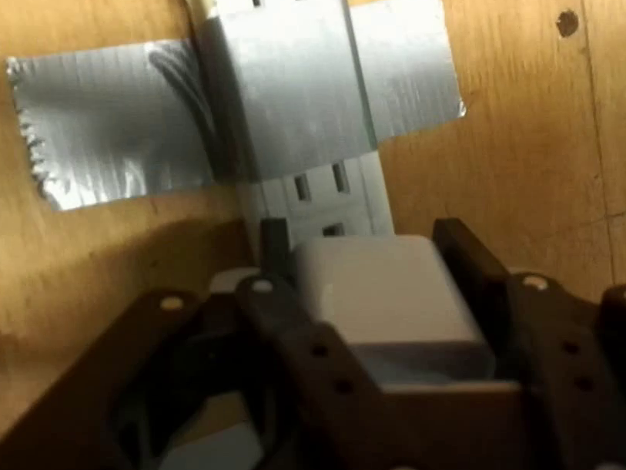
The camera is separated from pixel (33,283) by 0.178 m.
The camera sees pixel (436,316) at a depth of 0.137 m.
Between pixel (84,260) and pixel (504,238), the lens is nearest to pixel (84,260).
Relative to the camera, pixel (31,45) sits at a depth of 0.170 m.
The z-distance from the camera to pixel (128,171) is 0.183 m.
